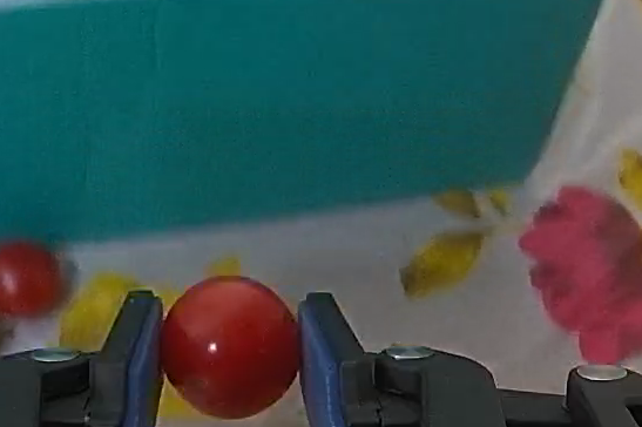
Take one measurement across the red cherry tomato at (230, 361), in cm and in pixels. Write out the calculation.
Real size ~ 2.2 cm
Opposite edges: (230, 276), (230, 419)
Apparent size = 419 - 276 = 143 px
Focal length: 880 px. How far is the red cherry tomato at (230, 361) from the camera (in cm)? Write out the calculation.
Distance from the camera = focal length * real size / apparent size = 880 * 2.2 / 143 = 13.5 cm
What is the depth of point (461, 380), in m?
0.09
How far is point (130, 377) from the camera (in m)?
0.10
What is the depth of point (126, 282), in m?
0.29
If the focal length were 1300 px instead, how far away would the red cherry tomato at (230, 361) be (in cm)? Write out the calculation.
Distance from the camera = focal length * real size / apparent size = 1300 * 2.2 / 143 = 20.0 cm
